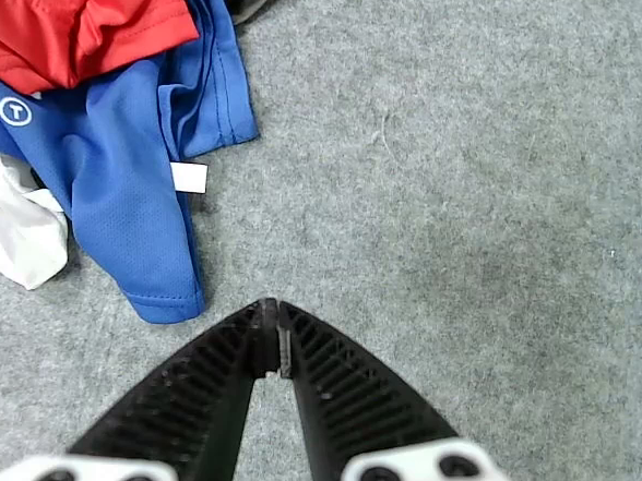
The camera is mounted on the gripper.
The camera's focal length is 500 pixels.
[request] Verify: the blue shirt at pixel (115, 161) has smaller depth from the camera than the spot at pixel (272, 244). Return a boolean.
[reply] True
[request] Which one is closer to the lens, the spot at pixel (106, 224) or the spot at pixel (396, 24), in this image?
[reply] The spot at pixel (106, 224).
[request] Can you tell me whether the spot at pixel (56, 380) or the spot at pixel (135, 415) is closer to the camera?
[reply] The spot at pixel (135, 415).
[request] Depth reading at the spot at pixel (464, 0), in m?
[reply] ~0.279 m.
